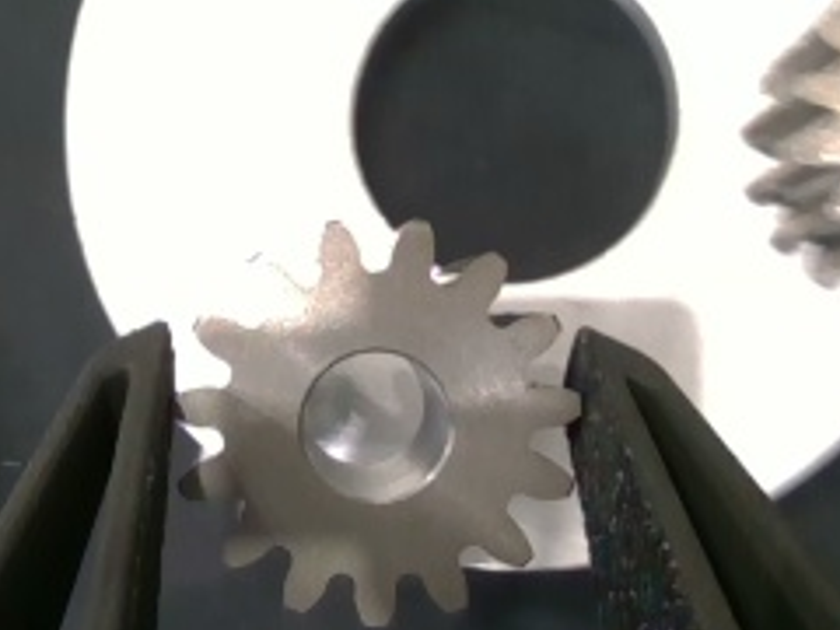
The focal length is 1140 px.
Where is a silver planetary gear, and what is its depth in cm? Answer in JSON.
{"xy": [379, 414], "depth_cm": 12.1}
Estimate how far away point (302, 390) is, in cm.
11.4
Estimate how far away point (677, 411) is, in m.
0.106
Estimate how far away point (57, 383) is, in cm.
18.9
